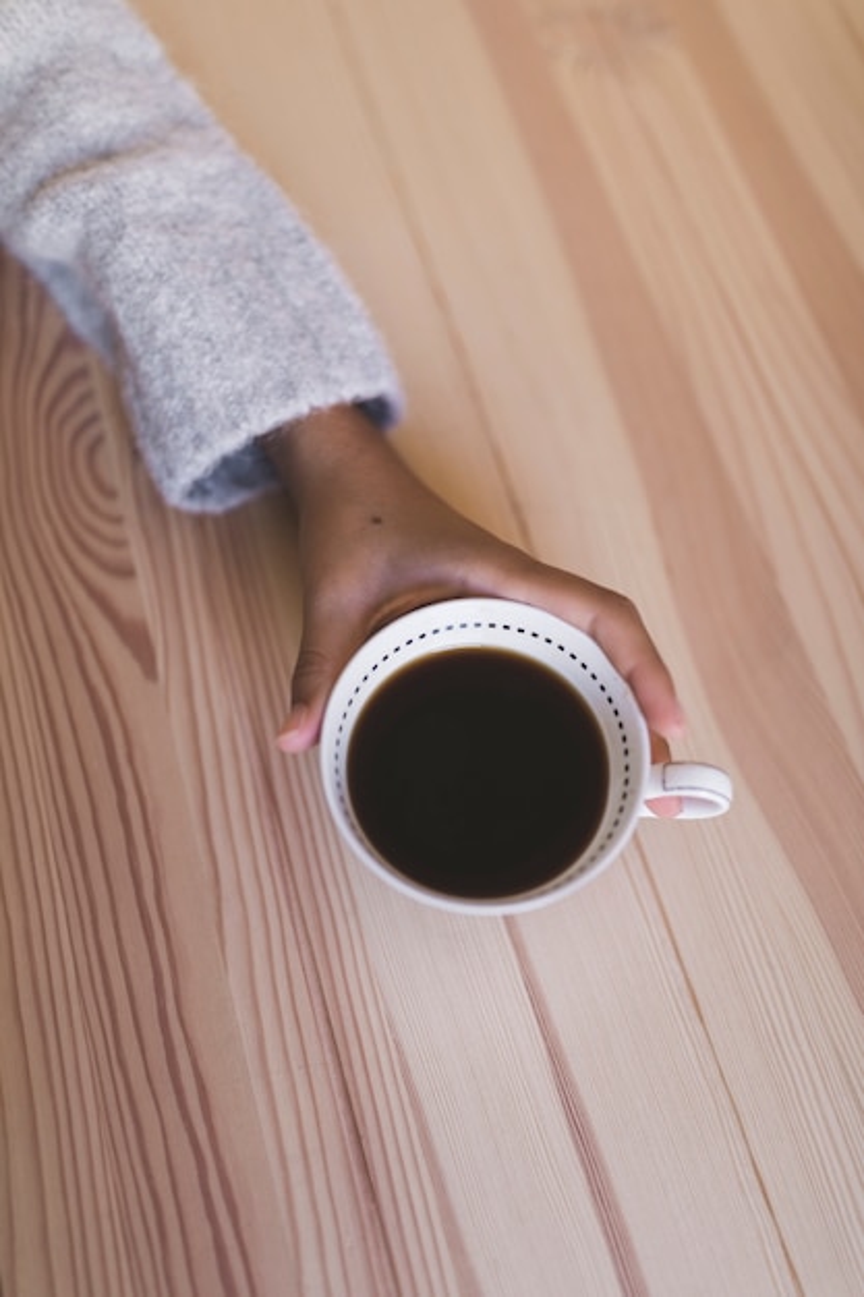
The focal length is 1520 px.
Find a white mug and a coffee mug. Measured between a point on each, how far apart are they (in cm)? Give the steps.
White mug: at (537, 653), depth ≈ 43.7 cm
Coffee mug: at (492, 757), depth ≈ 43.6 cm
Difference across the image ≈ 3.3 cm
Depth difference = 43.7 - 43.6 = 0.1 cm
Distance = √(difference across the image² + depth difference²) = √(3.3² + 0.1²) = 3.3 cm
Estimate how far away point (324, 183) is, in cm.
56.0
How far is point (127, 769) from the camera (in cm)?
46.8
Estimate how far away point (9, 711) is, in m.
0.48
